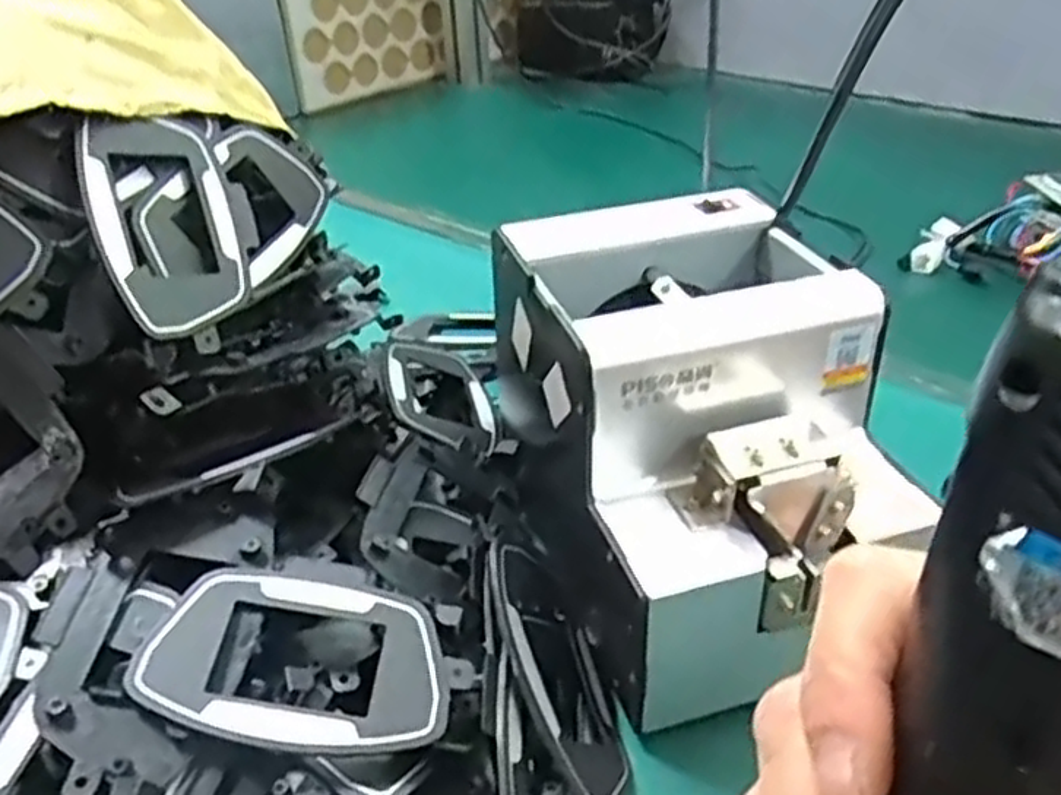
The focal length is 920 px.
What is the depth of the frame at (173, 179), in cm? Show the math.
Endpoints: (125, 121), (188, 336)
Physical size ≈ 9.3 cm
Size in pixels = √((188 − 125)² + (336 − 121)²) = 224 px
Depth = focal length × physical size ÷ size in pixels = 920 × 9.3 ÷ 224 = 38.2 cm
